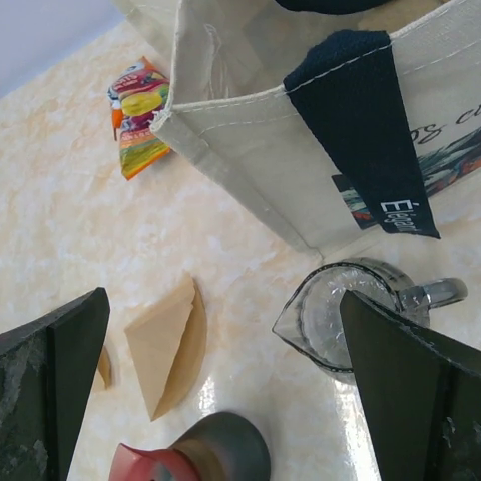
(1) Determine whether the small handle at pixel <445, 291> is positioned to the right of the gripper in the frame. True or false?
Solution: True
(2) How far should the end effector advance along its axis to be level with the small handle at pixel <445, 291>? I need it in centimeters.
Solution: About 6.9 centimeters along the axis.
